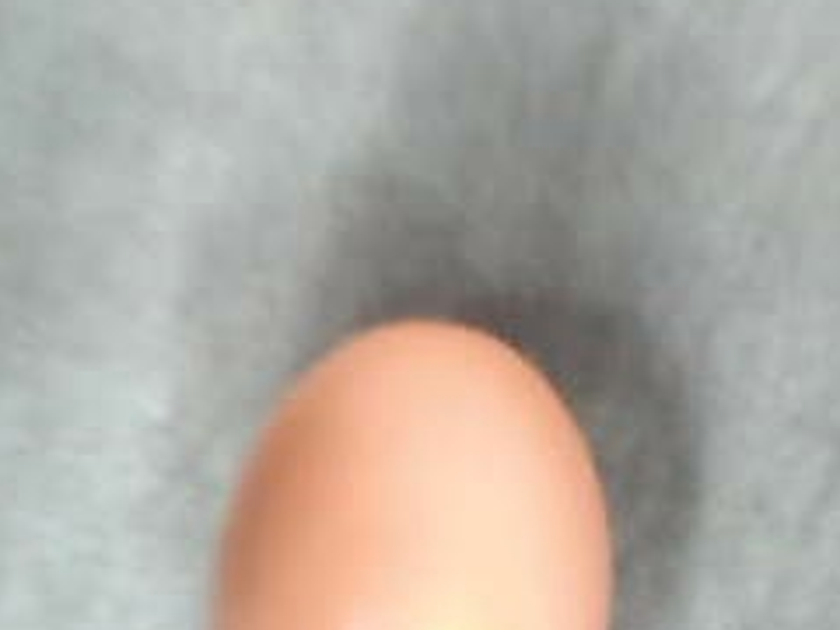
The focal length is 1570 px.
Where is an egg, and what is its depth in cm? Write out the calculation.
Pixel: (411, 582)
Endpoints: (215, 600), (610, 600)
Size in pixels = 610 − 215 = 395 px
Real size ≈ 4.2 cm
Depth = focal length × real size ÷ size in pixels = 1570 × 4.2 ÷ 395 = 16.7 cm
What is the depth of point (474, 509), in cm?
15.9
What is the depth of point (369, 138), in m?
0.20
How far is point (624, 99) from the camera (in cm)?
20.0
